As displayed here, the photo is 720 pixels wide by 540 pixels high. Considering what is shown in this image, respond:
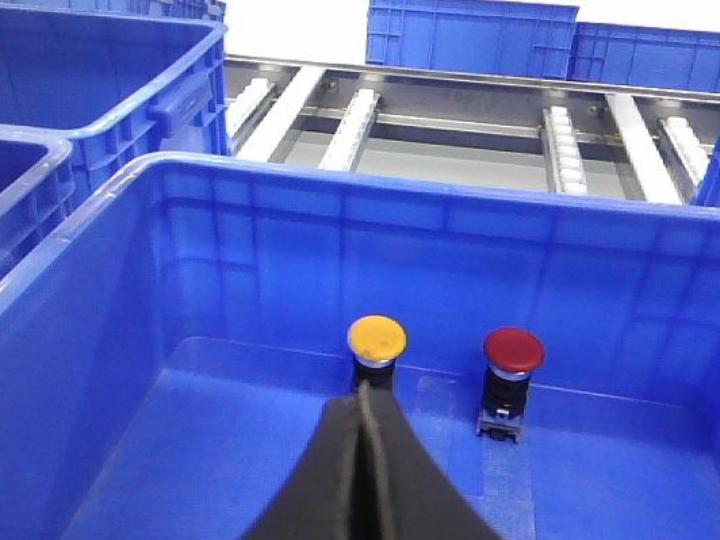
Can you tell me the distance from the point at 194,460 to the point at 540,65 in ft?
3.354

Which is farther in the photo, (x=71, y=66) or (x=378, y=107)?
(x=378, y=107)

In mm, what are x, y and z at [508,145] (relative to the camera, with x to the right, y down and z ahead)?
(228, -192, 1022)

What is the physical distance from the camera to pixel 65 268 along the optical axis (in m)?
0.361

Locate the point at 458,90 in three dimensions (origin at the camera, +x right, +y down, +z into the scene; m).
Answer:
(0.149, -0.274, 1.009)

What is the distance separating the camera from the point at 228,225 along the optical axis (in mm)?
461

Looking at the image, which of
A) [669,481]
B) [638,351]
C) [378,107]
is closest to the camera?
[669,481]

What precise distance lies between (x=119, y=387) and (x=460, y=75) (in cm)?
74.4

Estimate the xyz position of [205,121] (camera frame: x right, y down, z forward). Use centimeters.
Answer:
(-16.1, -15.4, 68.7)

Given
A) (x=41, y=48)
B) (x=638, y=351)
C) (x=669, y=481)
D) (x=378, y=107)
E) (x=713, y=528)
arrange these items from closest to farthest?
(x=713, y=528) → (x=669, y=481) → (x=638, y=351) → (x=41, y=48) → (x=378, y=107)

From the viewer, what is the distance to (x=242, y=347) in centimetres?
51.9

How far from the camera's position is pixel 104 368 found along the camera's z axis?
1.353 feet

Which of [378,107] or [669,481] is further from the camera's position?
[378,107]

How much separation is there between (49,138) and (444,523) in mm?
451

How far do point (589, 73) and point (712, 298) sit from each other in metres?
1.114

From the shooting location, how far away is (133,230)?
42.7 cm

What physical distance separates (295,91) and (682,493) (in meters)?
0.700

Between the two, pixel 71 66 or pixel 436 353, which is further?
pixel 71 66

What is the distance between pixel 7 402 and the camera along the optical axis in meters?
0.323

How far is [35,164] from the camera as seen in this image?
42.4 cm

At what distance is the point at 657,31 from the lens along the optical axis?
1.357m

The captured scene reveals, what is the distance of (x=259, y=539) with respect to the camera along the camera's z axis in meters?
0.074

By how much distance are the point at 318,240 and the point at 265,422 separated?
0.132 meters
